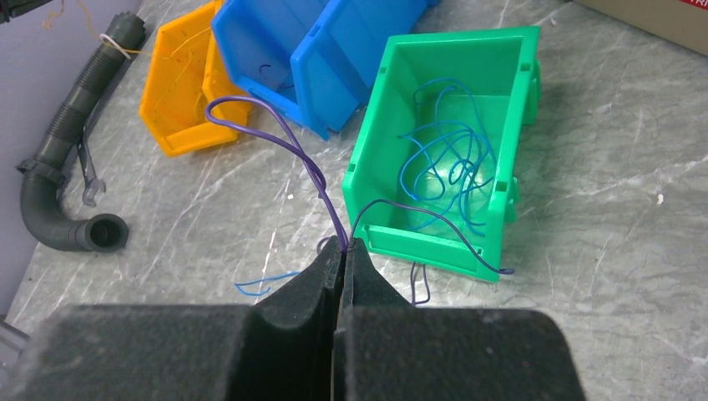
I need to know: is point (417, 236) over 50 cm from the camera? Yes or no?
No.
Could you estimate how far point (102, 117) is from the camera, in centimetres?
65.5
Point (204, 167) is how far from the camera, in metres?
0.487
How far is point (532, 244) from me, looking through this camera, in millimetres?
285
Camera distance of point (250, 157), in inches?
17.9
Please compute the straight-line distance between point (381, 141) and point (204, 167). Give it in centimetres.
29.2
